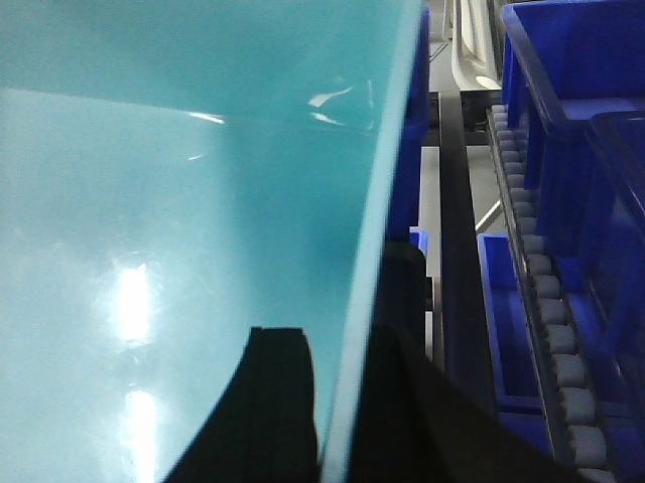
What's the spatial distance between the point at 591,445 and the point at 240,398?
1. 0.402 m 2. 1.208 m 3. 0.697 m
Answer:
1. 0.402 m
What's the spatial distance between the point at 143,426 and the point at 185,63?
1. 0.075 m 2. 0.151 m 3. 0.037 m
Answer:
2. 0.151 m
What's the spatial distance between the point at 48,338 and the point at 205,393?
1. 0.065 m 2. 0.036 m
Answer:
1. 0.065 m
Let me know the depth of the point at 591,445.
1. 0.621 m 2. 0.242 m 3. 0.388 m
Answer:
3. 0.388 m
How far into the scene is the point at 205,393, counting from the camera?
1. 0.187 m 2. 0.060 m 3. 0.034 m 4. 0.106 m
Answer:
1. 0.187 m
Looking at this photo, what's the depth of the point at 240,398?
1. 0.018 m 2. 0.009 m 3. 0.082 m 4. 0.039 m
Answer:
3. 0.082 m
